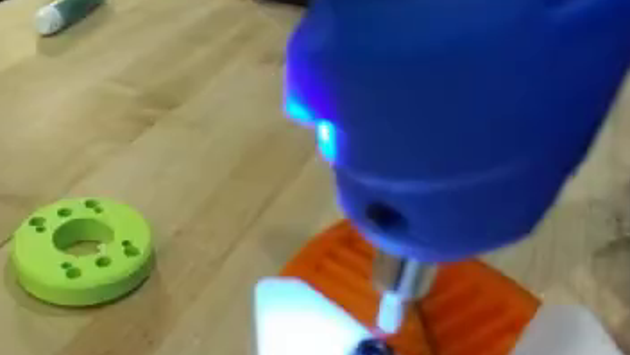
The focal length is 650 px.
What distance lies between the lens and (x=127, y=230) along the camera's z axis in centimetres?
40.5

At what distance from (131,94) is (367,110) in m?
0.53

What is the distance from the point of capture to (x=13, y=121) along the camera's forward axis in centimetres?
53.6

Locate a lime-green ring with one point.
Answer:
(83,253)

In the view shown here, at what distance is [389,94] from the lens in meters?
0.11

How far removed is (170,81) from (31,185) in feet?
0.69

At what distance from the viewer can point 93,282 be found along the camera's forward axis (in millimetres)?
362

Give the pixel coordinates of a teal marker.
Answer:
[70,4]

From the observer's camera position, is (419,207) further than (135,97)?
No

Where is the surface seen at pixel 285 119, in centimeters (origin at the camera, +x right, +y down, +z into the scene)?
(-2.8, -5.2, 59.3)

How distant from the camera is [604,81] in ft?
0.35

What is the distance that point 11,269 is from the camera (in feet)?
1.27

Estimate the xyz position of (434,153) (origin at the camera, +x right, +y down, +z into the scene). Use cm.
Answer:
(1.9, -0.4, 11.0)

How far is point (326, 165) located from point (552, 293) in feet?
0.62

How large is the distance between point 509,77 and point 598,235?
17.54 inches

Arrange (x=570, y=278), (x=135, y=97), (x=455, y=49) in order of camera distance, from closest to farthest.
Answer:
1. (x=455, y=49)
2. (x=570, y=278)
3. (x=135, y=97)

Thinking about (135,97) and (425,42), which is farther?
(135,97)

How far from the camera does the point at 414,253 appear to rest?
129mm

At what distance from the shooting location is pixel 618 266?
47.8 centimetres
